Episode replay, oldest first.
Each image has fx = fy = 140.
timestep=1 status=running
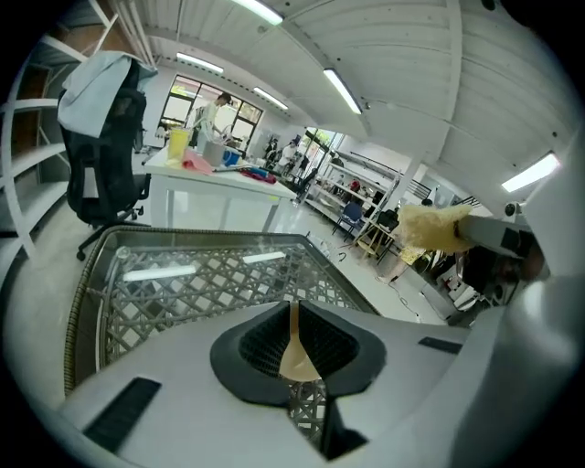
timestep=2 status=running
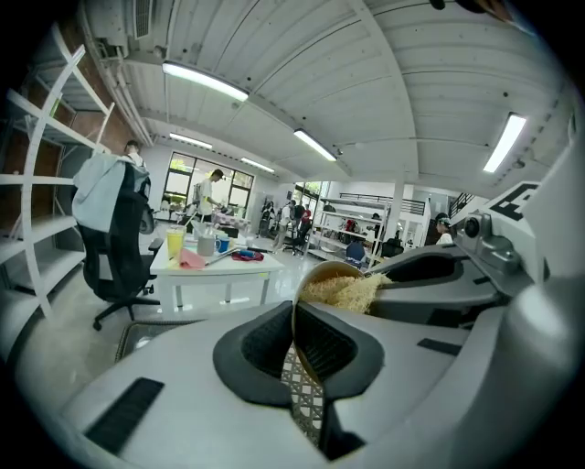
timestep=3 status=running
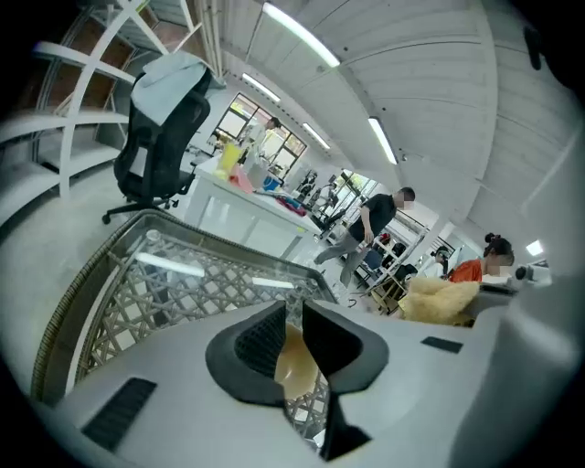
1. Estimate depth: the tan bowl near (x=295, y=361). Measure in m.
Around 0.17 meters
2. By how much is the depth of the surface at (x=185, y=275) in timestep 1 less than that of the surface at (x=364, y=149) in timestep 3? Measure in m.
3.05 meters
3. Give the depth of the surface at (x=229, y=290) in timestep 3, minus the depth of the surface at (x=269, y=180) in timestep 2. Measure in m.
-4.76 meters
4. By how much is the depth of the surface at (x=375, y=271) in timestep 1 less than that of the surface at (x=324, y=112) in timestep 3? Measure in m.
0.49 meters
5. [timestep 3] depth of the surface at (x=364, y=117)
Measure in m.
Around 2.11 meters
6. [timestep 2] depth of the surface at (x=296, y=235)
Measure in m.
Around 4.00 meters
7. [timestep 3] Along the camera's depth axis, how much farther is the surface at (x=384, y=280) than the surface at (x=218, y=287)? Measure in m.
Around 2.25 meters
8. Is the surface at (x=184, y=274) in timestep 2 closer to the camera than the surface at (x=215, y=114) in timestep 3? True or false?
True
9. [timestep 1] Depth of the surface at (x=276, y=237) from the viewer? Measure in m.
Around 0.48 meters
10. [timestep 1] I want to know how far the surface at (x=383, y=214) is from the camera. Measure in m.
Around 2.87 meters
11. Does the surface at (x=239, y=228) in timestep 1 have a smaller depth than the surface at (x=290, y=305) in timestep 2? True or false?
False
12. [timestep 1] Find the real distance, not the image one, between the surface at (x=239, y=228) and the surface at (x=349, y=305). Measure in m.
Around 1.55 meters
